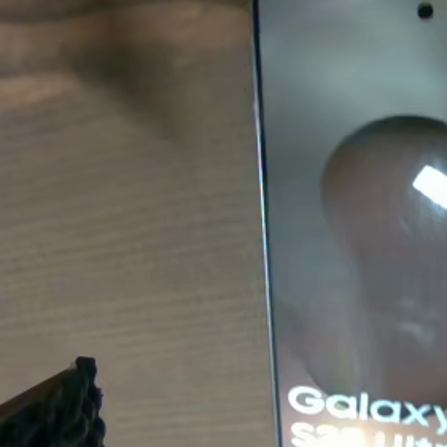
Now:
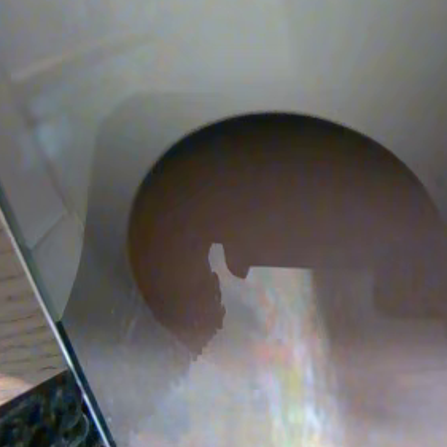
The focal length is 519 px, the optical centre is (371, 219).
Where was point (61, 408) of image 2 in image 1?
on the gripper
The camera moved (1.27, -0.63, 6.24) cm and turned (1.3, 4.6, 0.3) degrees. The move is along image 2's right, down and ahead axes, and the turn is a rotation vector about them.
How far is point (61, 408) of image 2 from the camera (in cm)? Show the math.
In image 1: it moves with the camera, so can't triangulate
Estimated depth ≈ 8.2 cm
